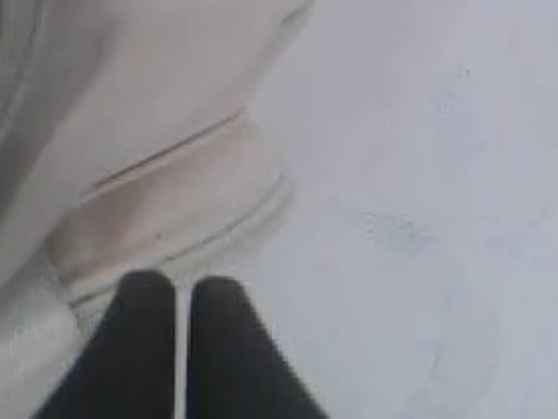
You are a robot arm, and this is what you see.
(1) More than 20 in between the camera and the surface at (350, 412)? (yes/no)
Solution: No.
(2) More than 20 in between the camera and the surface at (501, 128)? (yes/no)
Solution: No.
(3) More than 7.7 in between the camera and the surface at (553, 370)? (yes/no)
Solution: Yes.
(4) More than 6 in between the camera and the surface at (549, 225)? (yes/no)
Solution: Yes.
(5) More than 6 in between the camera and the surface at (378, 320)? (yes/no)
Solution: Yes.
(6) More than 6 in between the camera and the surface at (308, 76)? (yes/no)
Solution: Yes.
